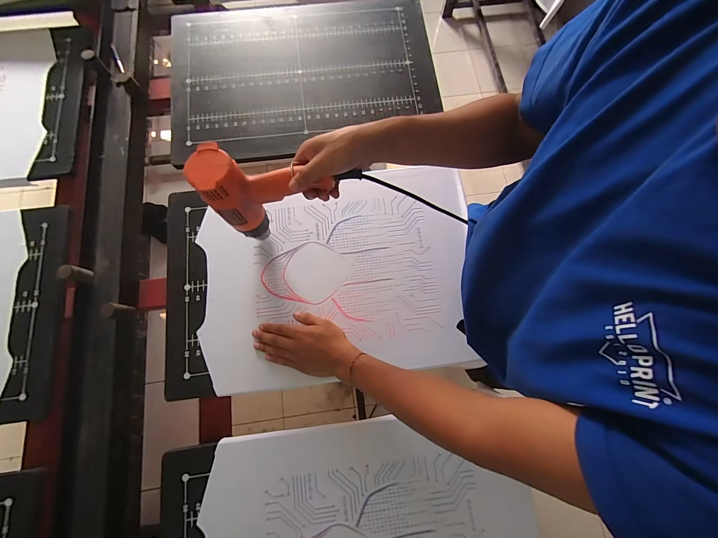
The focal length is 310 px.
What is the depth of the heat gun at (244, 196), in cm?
46.3
